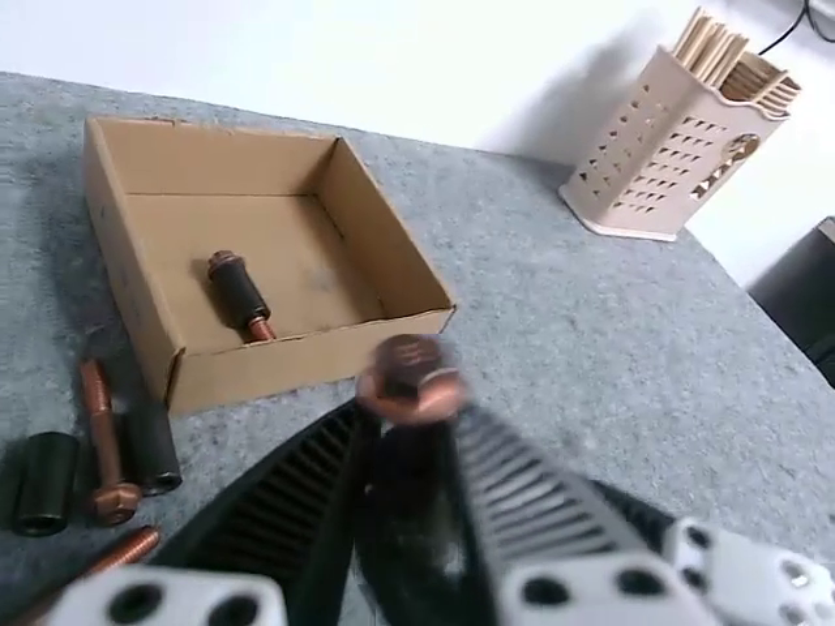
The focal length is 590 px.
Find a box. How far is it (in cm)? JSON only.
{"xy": [313, 351], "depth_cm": 27.8}
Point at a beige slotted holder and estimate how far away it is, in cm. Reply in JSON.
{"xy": [679, 144], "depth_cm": 53.8}
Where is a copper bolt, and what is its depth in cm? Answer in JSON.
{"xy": [410, 381], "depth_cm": 10.8}
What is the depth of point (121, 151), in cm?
30.9
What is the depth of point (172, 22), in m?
0.420
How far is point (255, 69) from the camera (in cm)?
46.7
